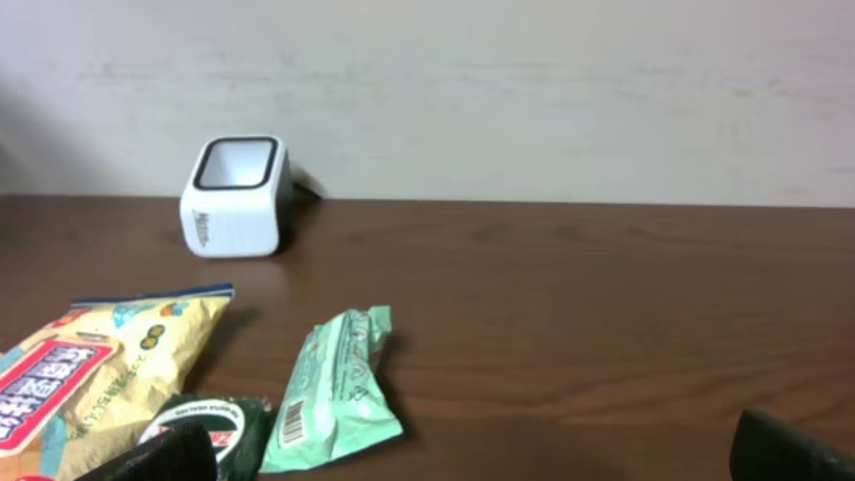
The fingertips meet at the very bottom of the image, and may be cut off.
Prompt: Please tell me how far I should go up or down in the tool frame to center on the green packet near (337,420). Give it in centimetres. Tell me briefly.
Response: It's 11.5 cm down in the gripper's frame.

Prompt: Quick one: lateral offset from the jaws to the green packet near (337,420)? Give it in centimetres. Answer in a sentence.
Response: The lateral offset of the green packet near (337,420) from the gripper fingertips is 7.0 cm to the left.

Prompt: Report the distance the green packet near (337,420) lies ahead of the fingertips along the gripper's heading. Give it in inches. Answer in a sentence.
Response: Along the tool axis, the green packet near (337,420) sits beyond the tool tip by 5.9 in.

